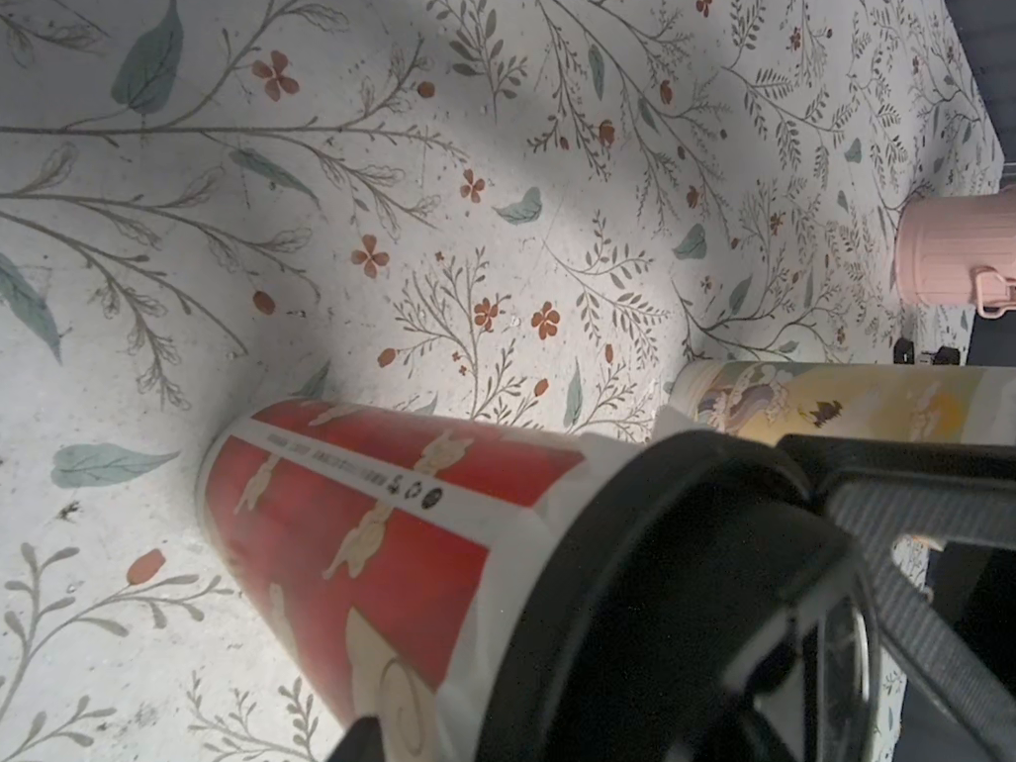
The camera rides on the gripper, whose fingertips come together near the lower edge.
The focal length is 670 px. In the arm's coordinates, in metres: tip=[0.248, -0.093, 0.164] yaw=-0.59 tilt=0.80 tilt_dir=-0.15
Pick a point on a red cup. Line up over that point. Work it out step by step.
Red cup: pixel (358, 561)
Spot straight below the gripper: (546, 748)
Gap right in the picture ≈ -0.003 m
Gap up in the picture ≈ 0.012 m
Picture right, in the arm's axes = (cos(yaw), sin(yaw)) = (cos(-0.59), sin(-0.59)) = (0.831, -0.556)
Picture up, in the arm's axes = (-sin(yaw), cos(yaw)) = (0.556, 0.831)
Move = gap right × picture right + gap up × picture up = -0.003 × (0.831, -0.556) + 0.012 × (0.556, 0.831) = (0.004, 0.012) m
Target = tip + move = (0.248, -0.093) + (0.004, 0.012) = (0.252, -0.081) m
Length of the move = √(0.004² + 0.012²) = 0.013 m
Lined up before moving (within 0.02 m)? 0.013 < 0.02, so yes
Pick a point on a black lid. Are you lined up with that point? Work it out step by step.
Black lid: pixel (625, 705)
Spot straight below the gripper: (546, 748)
Gap right in the picture ≈ -0.002 m
Gap up in the picture ≈ 0.016 m
Picture right, in the arm's axes = (cos(yaw), sin(yaw)) = (cos(-0.59), sin(-0.59)) = (0.831, -0.556)
Picture up, in the arm's axes = (-sin(yaw), cos(yaw)) = (0.556, 0.831)
Move = gap right × picture right + gap up × picture up = -0.002 × (0.831, -0.556) + 0.016 × (0.556, 0.831) = (0.007, 0.014) m
Target = tip + move = (0.248, -0.093) + (0.007, 0.014) = (0.255, -0.079) m
Length of the move = √(0.007² + 0.014²) = 0.016 m
Lined up (within 0.02 m)? 0.016 < 0.02, so yes
